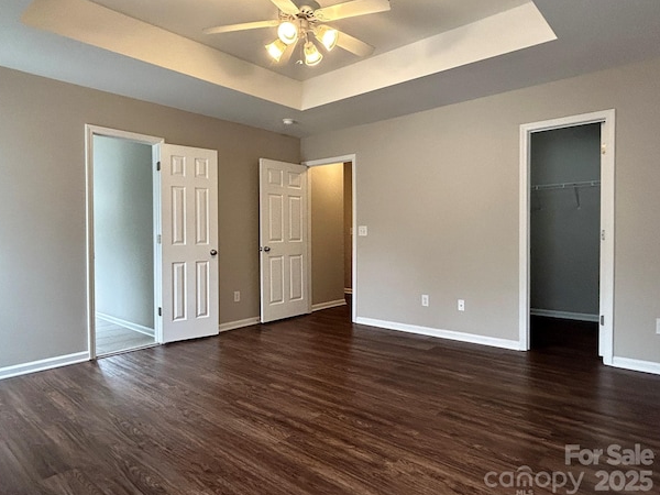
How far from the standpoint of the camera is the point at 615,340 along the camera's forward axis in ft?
11.1

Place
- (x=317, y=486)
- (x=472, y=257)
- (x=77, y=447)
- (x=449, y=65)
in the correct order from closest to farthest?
(x=317, y=486)
(x=77, y=447)
(x=449, y=65)
(x=472, y=257)

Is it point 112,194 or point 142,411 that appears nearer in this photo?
point 142,411

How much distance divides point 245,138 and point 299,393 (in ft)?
11.1

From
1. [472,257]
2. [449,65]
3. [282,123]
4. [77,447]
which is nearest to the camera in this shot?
[77,447]

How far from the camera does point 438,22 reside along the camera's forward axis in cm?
315

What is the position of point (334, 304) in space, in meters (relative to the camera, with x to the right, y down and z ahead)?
(0.08, 0.90, 6.38)

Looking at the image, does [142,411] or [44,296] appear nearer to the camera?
[142,411]

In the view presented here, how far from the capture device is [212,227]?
4.59 metres

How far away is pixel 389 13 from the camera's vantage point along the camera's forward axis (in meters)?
3.00

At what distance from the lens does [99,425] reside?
241cm

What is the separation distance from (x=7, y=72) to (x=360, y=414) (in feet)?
12.5

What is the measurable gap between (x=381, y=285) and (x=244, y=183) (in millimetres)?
2137

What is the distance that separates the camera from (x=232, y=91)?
12.6 feet

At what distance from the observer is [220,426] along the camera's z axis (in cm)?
238

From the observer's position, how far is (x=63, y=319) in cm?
354

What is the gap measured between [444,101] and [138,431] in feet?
12.9

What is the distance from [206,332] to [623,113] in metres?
4.49

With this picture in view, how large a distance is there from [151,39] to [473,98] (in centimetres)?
302

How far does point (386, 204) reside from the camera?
4.87 meters

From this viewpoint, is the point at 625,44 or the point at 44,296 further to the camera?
the point at 44,296

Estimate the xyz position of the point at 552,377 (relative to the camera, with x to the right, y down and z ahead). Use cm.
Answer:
(174, 102, 315)

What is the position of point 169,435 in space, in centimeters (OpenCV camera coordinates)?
(-91, 106, 227)
